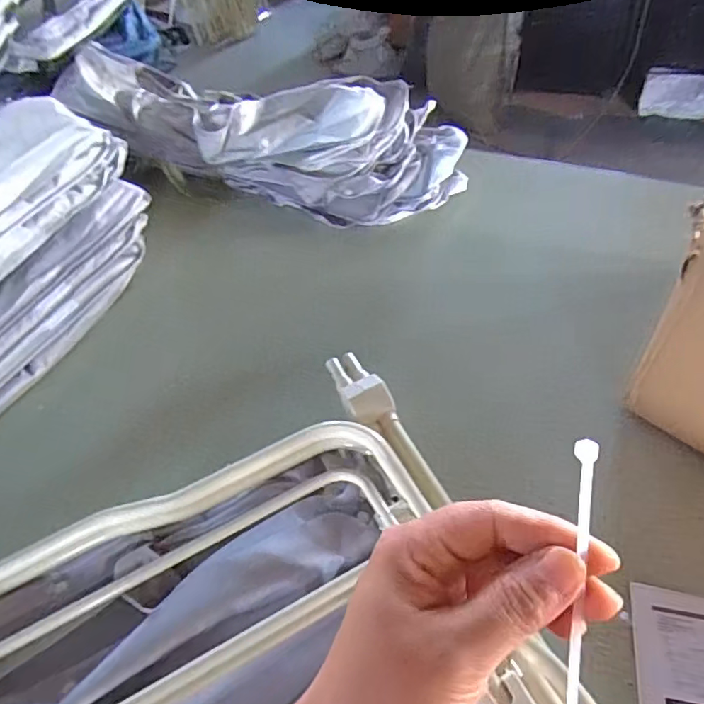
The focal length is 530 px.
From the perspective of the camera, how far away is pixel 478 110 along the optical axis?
8.659 ft

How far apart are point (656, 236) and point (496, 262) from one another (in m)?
0.249

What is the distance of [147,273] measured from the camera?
3.101 ft

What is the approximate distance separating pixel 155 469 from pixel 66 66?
912 mm

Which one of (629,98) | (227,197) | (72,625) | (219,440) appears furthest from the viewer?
(629,98)

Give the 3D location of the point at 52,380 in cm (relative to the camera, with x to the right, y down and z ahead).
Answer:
(-44.9, 4.3, 80.1)

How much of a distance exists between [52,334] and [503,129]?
2.440m

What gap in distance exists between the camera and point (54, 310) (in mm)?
795

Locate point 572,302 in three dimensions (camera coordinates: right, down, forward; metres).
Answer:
(0.364, -0.081, 0.879)

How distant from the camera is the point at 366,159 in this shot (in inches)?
37.38

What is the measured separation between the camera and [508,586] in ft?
0.613

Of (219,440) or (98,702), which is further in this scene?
(219,440)

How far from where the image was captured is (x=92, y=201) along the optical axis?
86.0 centimetres

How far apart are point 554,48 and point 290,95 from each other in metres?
1.899

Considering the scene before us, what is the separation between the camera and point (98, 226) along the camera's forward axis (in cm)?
82.6

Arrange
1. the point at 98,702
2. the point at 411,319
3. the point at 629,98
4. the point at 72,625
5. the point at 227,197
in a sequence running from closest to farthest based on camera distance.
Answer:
the point at 98,702, the point at 72,625, the point at 411,319, the point at 227,197, the point at 629,98

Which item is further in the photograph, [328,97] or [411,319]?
[328,97]

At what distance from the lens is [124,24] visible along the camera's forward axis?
1.246 m

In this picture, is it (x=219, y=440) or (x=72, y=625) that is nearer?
(x=72, y=625)

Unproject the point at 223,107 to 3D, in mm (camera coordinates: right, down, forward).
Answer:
(-239, -455, 992)

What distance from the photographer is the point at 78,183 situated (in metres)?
0.820

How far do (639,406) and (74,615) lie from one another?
662 mm

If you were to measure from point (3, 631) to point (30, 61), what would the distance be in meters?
1.127
